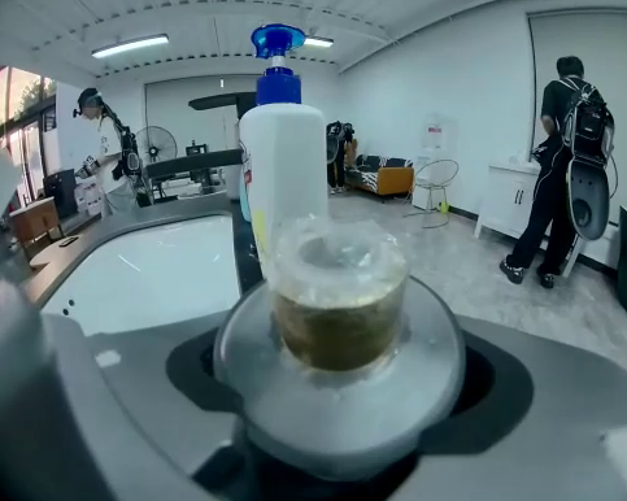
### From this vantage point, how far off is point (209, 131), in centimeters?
369.6 cm

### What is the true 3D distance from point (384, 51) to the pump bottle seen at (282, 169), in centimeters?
431.2 cm

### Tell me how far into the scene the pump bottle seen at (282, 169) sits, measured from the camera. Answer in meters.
0.098 m

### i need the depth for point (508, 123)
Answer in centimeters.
119.2 cm

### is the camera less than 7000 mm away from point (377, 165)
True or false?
True

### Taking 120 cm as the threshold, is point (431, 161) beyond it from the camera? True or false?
True

